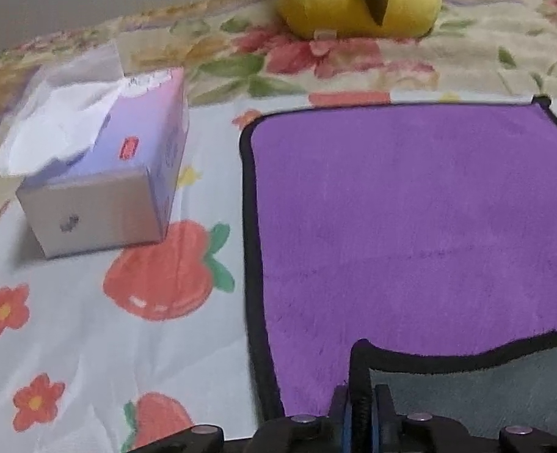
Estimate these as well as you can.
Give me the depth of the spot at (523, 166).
Close to 30.7 cm.
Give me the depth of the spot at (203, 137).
Close to 37.1 cm.
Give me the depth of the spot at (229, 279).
Close to 24.6 cm.
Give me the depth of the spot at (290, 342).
Close to 20.8 cm.
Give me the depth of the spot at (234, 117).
Close to 39.4 cm.
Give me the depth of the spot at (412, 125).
Close to 35.5 cm.
